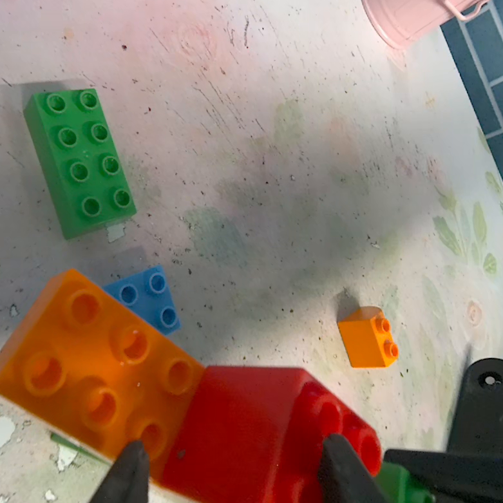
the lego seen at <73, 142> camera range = 0.203 m
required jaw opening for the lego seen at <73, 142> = 0.035 m
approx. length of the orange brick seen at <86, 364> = 0.046 m
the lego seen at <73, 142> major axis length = 0.063 m
